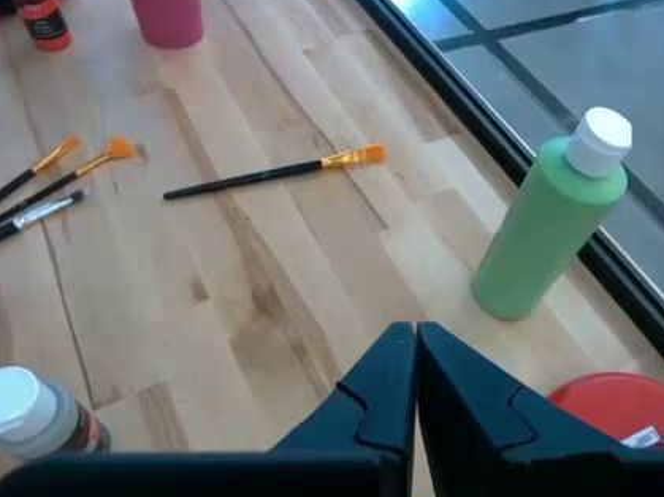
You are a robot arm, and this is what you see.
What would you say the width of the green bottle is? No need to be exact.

5 centimeters

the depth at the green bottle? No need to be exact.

27 centimeters

